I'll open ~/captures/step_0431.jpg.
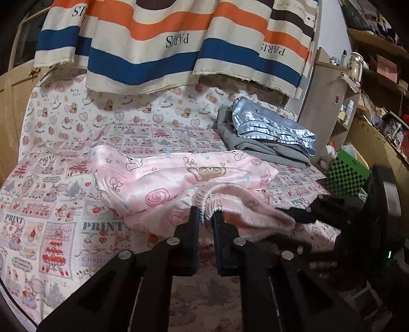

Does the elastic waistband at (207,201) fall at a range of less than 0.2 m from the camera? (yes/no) Yes.
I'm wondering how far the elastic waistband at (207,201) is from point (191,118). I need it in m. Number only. 0.454
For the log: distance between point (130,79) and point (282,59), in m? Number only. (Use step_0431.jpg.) 0.526
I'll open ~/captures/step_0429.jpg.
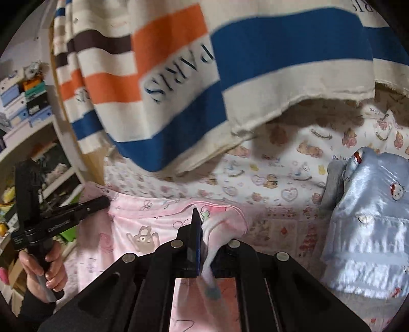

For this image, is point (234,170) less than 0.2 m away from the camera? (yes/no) No.
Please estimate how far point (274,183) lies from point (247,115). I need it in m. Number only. 0.185
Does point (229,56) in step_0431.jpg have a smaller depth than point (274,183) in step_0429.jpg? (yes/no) No.
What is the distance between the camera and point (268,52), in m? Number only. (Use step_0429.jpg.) 0.109
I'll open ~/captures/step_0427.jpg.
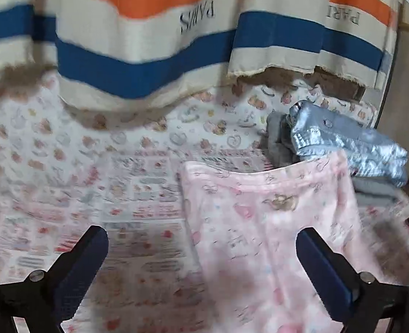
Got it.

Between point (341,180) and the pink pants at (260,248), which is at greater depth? point (341,180)
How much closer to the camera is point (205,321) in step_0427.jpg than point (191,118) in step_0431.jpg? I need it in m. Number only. 0.340
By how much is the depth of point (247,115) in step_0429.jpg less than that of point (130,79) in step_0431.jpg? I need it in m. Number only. 0.163
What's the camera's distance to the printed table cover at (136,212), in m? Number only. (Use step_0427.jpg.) 0.299
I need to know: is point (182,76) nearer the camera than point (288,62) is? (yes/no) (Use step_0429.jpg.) No.
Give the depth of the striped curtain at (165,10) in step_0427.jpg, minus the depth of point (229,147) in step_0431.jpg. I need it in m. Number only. -0.135
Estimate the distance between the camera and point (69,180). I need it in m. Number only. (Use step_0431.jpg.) 0.185
